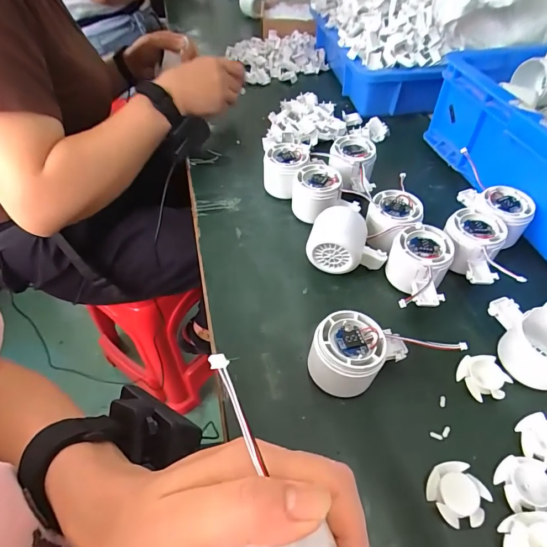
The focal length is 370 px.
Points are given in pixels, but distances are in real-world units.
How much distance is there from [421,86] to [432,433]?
520 mm

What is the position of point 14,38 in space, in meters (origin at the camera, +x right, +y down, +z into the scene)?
(-0.274, -0.249, 0.395)

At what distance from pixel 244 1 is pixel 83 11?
1.414ft

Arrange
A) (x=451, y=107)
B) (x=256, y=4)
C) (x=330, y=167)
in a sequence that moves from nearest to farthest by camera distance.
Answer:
(x=330, y=167)
(x=451, y=107)
(x=256, y=4)

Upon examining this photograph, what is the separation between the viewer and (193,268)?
648 mm

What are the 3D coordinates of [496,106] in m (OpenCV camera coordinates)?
(0.265, -0.198, 0.445)

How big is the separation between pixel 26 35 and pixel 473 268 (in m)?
0.546

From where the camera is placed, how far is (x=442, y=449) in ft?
0.981

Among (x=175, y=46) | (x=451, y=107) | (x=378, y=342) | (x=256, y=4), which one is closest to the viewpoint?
(x=378, y=342)

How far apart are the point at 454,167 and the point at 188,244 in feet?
1.400

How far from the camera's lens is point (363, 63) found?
58.8cm

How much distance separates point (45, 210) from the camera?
0.426m

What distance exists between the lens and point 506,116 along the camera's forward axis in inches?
16.72

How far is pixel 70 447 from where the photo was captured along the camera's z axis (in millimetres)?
205

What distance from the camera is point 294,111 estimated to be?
60.5 centimetres

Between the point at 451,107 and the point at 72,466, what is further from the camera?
the point at 451,107

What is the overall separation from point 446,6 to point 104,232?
61.8 centimetres

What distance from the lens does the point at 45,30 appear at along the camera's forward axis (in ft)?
1.432

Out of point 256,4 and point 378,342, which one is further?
point 256,4

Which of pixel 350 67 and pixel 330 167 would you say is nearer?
pixel 330 167

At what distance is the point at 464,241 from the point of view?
0.389 metres

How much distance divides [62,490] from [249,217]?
34.6 cm

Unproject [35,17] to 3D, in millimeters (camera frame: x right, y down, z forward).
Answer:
(-266, -286, 419)
